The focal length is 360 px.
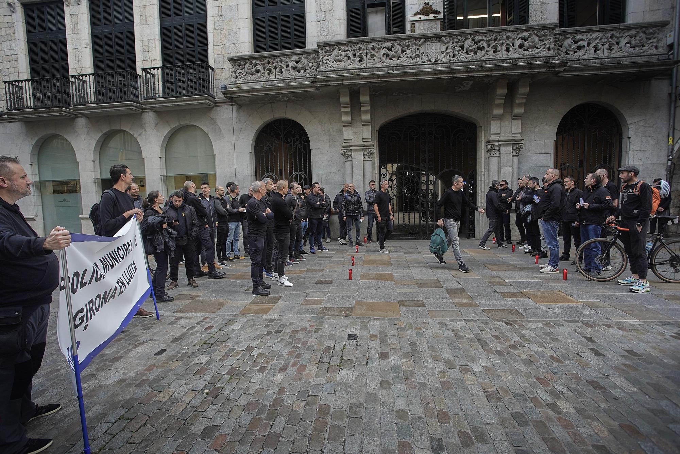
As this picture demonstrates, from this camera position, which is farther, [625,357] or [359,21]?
[359,21]

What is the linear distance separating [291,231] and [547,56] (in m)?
9.51

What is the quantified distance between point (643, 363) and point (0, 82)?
22756 mm

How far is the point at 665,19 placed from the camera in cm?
1159

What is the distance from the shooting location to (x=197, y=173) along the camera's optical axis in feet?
48.3

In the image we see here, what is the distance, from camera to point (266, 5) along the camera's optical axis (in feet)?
45.4

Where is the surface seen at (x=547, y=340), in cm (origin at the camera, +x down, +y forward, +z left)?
(133, 421, -245)

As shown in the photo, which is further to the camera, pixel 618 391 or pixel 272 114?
pixel 272 114

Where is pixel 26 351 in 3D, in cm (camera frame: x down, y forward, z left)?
(91, 261, 229)

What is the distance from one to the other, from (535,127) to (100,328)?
13743mm

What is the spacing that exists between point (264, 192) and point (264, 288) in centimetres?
175

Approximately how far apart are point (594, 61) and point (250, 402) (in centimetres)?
1395

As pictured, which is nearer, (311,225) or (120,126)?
(311,225)

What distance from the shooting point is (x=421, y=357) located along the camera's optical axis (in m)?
3.84

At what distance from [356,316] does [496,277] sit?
12.3 ft

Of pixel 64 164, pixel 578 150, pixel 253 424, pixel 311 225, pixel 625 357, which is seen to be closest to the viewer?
pixel 253 424

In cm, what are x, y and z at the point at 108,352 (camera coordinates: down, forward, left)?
(145, 415, 269)

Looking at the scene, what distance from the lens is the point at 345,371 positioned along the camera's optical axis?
3.56m

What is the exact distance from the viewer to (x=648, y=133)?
1209cm

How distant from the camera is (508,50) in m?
11.4

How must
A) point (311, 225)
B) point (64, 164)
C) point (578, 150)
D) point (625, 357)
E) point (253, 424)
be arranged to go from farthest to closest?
1. point (64, 164)
2. point (578, 150)
3. point (311, 225)
4. point (625, 357)
5. point (253, 424)

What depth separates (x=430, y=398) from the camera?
3088 mm

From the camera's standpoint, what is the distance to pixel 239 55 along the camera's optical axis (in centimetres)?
1277
